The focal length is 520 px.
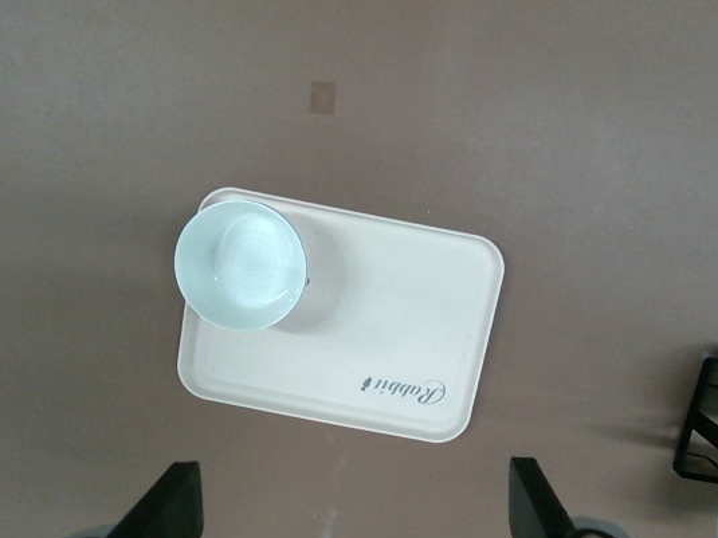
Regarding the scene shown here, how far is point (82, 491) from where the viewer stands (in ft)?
1.926

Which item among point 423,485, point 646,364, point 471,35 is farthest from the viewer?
point 423,485

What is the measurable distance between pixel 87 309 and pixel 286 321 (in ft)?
0.682

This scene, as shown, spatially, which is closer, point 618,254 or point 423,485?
point 618,254

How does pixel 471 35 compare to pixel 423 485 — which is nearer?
pixel 471 35

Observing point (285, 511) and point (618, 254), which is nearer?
point (618, 254)

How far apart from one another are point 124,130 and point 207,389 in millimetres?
274

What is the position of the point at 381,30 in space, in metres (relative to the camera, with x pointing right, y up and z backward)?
(0.022, 0.225, -0.489)

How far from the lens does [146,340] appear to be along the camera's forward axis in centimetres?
55.4

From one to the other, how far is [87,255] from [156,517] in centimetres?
48.5

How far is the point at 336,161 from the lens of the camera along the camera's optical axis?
51.1cm

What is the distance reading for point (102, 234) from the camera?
1.773 feet

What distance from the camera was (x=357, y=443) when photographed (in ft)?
1.818

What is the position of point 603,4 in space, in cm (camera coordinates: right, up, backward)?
(22.8, 24.7, -46.9)

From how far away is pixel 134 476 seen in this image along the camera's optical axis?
580 millimetres

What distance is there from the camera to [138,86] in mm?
515

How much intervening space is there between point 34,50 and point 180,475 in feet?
1.741

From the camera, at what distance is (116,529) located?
11.9 centimetres

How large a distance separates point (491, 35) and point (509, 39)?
1.7cm

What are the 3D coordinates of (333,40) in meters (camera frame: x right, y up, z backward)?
(-0.023, 0.216, -0.494)

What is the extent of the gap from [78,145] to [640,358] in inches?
23.88

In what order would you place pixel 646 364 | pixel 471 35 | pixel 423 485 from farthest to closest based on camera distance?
pixel 423 485, pixel 646 364, pixel 471 35

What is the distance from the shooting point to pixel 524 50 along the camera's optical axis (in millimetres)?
481
